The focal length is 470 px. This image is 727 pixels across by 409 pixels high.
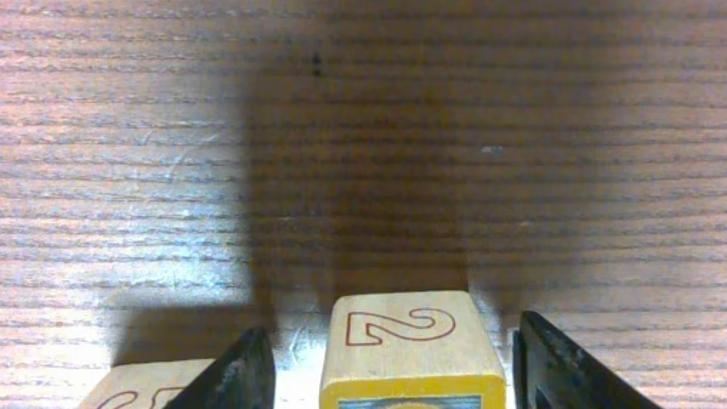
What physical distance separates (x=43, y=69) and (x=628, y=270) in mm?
128

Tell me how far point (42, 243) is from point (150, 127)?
35mm

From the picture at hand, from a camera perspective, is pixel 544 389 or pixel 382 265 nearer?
pixel 544 389

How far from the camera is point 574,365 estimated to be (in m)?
0.07

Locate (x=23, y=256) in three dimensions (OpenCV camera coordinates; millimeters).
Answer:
(-72, 11, 102)

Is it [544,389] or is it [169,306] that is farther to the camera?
[169,306]

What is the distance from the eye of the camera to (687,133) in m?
0.09

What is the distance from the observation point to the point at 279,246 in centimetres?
10.0

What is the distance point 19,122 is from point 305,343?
74 millimetres

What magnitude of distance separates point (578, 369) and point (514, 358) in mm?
33

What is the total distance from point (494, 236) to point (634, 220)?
30mm

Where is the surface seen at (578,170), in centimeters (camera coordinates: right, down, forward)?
(4.5, -0.7, 9.4)

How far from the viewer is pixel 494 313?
103 mm

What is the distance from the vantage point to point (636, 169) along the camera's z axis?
3.70 inches

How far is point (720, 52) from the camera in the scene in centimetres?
8.8

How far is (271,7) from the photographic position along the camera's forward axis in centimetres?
8.8

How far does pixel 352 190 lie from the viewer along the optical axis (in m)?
0.10

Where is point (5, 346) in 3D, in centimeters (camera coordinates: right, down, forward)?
(-8.0, 3.2, 10.7)

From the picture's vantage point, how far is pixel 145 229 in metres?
0.10

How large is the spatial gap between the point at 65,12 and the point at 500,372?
0.337ft
